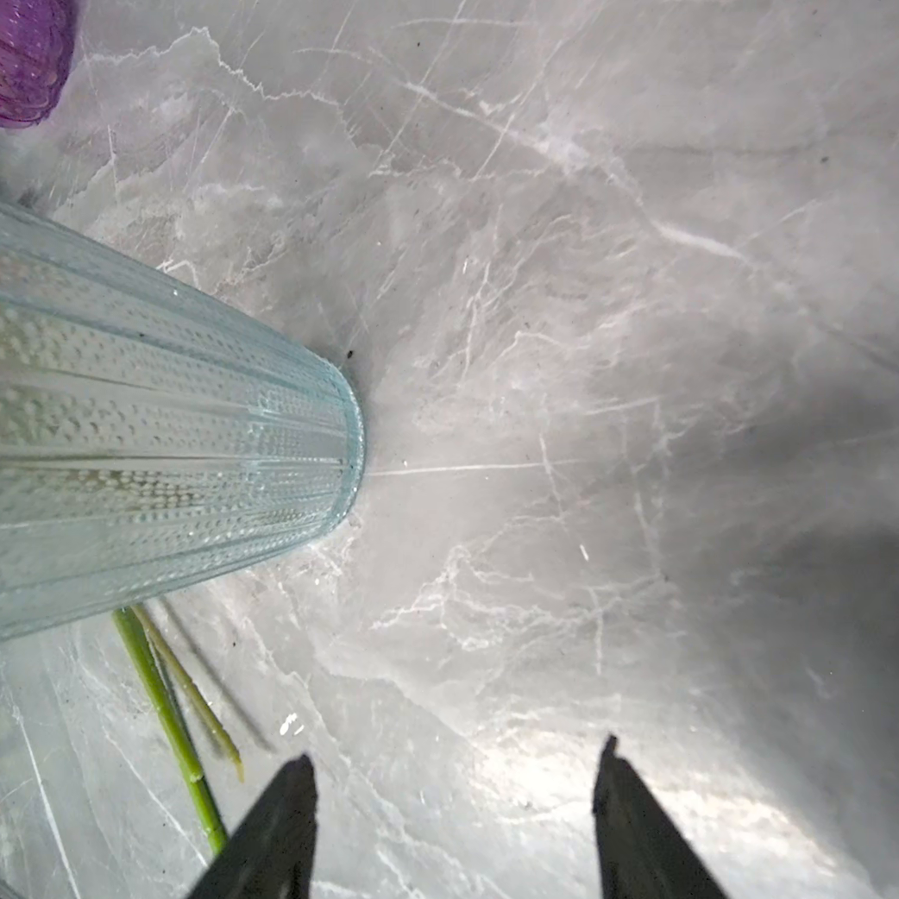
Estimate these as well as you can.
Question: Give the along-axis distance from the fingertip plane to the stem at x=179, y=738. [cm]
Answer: 11.4 cm

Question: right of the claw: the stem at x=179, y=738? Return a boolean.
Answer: false

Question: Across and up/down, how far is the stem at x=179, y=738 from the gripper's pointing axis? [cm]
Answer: 11.5 cm to the left, 13.0 cm down

